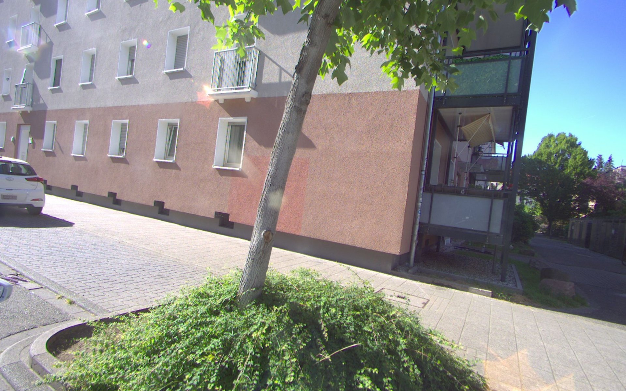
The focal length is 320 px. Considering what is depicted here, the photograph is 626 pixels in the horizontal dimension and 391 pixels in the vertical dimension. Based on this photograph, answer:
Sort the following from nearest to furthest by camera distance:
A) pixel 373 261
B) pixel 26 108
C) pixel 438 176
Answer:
pixel 373 261
pixel 438 176
pixel 26 108

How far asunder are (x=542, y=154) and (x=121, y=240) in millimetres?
48929

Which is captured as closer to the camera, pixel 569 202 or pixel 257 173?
pixel 257 173

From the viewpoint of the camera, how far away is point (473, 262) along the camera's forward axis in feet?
30.1

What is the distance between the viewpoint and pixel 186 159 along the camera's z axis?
9.94 meters

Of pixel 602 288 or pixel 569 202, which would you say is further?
pixel 569 202

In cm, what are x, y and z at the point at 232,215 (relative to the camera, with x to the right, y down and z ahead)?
(-226, 31, 884)

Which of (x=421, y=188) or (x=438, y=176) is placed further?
(x=438, y=176)

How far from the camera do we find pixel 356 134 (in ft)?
23.4

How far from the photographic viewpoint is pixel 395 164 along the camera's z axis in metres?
6.66

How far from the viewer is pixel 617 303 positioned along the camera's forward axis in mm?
6936

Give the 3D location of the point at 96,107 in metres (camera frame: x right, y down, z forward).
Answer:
(-8.59, -3.70, 12.72)

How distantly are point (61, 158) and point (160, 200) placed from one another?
7218mm

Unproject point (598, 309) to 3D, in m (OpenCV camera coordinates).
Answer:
(5.40, 1.91, 6.11)

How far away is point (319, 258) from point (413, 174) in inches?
111

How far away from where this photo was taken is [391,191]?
263 inches

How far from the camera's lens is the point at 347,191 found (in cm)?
716

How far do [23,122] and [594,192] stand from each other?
49.6 metres

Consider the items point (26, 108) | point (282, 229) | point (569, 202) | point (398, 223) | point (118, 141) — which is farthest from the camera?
point (569, 202)

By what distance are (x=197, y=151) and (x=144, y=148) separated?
2.66m

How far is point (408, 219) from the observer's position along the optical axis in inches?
267

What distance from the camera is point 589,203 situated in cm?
3735

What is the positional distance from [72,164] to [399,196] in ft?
45.3
